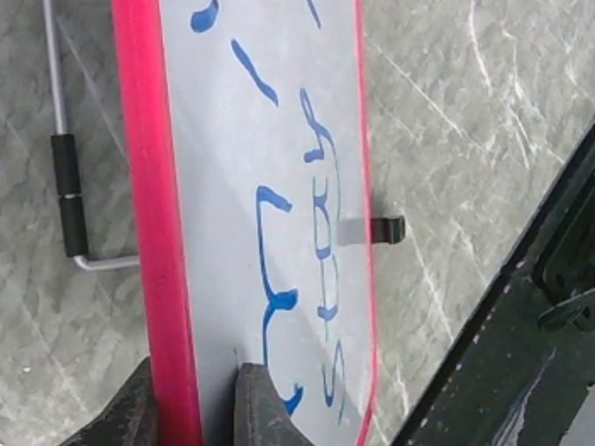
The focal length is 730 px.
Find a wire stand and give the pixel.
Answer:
(63, 134)

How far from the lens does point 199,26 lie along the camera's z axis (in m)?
0.128

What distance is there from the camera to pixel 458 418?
453 millimetres

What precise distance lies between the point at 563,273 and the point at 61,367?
322 millimetres

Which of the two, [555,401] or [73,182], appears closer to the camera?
[73,182]

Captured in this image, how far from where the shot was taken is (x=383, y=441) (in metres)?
0.424

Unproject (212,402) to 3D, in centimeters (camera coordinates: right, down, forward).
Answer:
(-1.4, 3.0, 12.0)

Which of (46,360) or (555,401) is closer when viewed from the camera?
(46,360)

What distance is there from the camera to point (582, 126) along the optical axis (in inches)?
19.56

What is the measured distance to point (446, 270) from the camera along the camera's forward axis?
0.442 metres

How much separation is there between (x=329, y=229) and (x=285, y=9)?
7.6cm

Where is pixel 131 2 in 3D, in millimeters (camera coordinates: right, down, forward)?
(-24, -31, 106)

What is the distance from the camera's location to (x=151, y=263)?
11.1 centimetres

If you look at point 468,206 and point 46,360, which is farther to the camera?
point 468,206

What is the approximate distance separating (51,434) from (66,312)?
57mm

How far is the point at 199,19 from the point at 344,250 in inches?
6.35

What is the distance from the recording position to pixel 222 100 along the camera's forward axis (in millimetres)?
139

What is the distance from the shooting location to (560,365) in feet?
1.623
